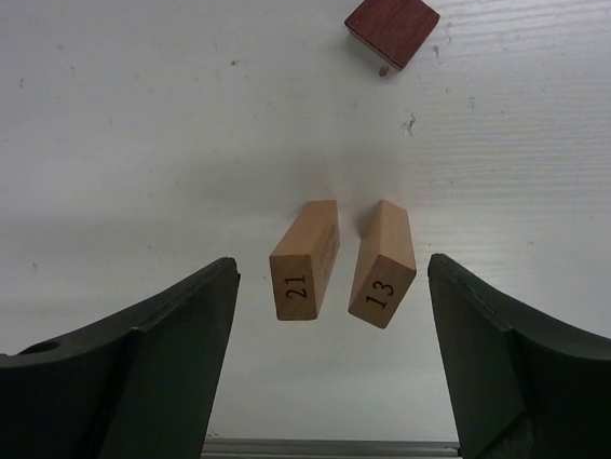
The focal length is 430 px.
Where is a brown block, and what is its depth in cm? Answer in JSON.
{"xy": [392, 19], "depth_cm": 17.3}
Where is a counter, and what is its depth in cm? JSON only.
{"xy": [131, 110], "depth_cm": 20.9}
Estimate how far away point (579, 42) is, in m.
0.184
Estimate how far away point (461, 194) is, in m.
0.206
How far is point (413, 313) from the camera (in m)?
0.226
